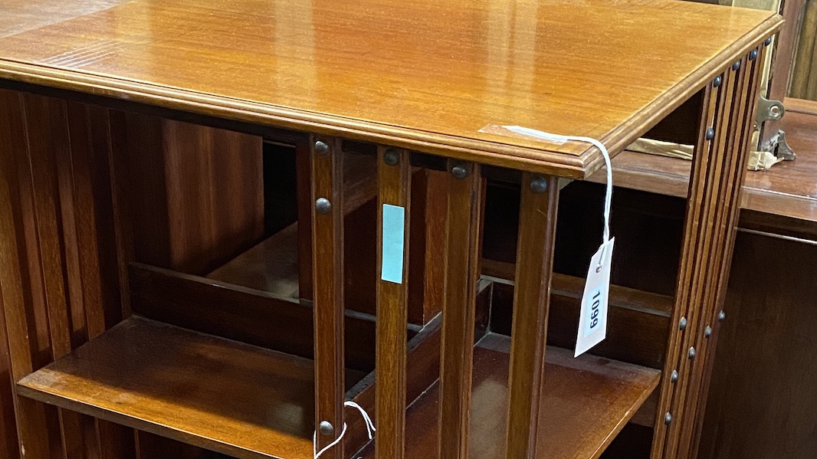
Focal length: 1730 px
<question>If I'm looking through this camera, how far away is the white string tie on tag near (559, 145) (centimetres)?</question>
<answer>128.1</answer>
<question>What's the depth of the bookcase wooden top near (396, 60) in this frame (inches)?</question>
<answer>58.5</answer>
